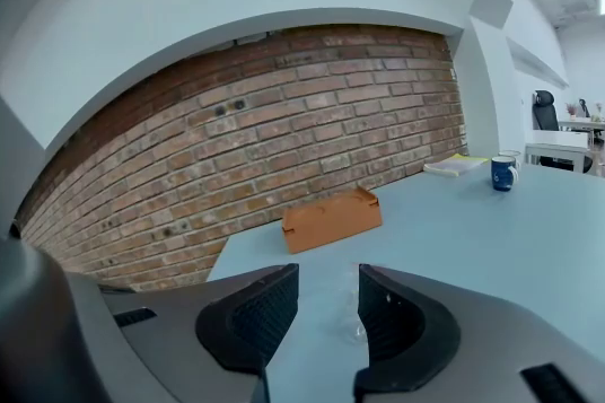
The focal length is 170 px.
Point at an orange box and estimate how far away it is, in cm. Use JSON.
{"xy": [322, 221], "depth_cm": 38.9}
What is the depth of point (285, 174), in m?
0.604
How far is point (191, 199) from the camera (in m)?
0.543
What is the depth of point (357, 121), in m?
0.625
